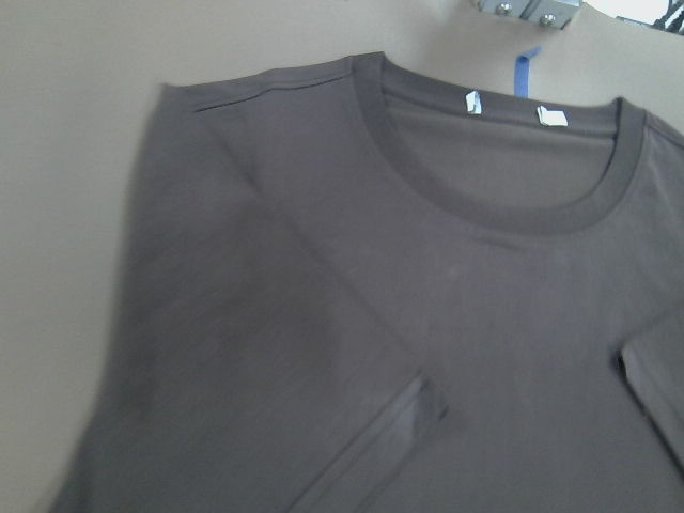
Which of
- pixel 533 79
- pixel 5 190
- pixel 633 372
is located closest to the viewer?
pixel 5 190

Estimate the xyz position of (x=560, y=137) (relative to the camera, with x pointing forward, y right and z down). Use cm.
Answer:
(31.8, 13.9, -7.8)

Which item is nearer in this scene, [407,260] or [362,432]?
[362,432]

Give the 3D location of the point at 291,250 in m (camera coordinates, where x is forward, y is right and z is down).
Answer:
(0.262, -0.027, -0.005)

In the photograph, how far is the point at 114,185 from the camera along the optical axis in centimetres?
25.5

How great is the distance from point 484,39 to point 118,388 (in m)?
0.304

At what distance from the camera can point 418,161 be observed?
0.293 m

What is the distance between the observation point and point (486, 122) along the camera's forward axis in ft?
1.017

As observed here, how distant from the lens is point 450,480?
241mm

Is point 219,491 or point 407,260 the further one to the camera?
point 407,260

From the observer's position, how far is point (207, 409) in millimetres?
231

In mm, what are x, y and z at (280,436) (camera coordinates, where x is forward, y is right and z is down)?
(232, -29, 83)

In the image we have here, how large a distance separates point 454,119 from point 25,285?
25.0 centimetres

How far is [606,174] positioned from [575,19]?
0.122 metres

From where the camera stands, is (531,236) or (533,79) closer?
(531,236)

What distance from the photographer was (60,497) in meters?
0.209

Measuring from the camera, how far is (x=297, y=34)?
1.000ft

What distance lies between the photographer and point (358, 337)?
25.3cm

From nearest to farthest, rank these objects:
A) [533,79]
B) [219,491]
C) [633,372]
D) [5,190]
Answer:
[219,491]
[5,190]
[633,372]
[533,79]

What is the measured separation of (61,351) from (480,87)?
28.1 cm

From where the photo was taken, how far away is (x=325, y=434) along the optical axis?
0.236m

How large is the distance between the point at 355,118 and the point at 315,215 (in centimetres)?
6.8

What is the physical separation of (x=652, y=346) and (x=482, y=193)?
5.14 inches
